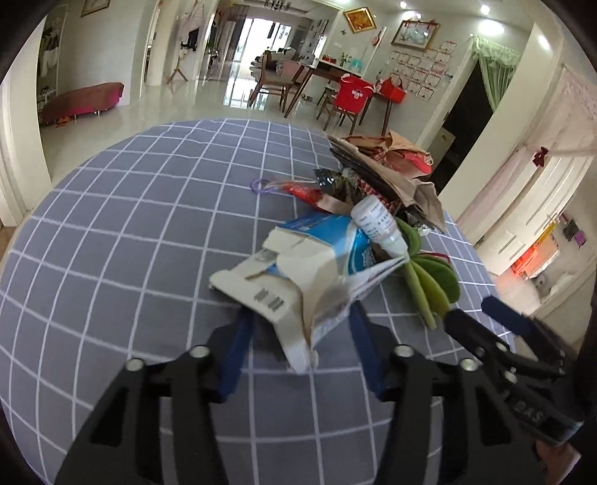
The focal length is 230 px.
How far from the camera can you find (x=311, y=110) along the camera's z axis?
121.88 inches

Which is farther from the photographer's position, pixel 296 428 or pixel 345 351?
pixel 345 351

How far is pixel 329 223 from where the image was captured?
0.499 feet

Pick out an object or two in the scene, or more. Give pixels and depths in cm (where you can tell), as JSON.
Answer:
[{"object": "red wrapper", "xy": [304, 192], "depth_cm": 20.5}, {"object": "purple ring", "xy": [258, 184]}, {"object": "table", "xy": [321, 72], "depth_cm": 215.4}, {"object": "small white dropper bottle", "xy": [377, 224], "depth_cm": 14.3}, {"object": "grey checked tablecloth", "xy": [131, 243], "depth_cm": 12.5}]

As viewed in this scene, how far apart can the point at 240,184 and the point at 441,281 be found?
192mm

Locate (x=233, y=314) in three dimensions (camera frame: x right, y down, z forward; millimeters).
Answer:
(-37, 37, 121)

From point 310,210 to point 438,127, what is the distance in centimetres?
287.1

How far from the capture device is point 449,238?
27.4 centimetres

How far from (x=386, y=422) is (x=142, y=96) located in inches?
145.06

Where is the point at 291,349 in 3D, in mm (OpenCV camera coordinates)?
(-4, 48, 104)

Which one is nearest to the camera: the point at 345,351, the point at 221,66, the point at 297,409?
the point at 297,409

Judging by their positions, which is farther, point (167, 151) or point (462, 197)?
point (462, 197)

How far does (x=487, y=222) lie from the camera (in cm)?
134.6

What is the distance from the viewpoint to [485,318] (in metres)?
0.191

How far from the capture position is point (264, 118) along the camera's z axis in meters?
2.281

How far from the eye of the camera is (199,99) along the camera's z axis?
2.290 meters

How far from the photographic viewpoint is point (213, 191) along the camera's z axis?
0.184m

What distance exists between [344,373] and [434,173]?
3432 mm
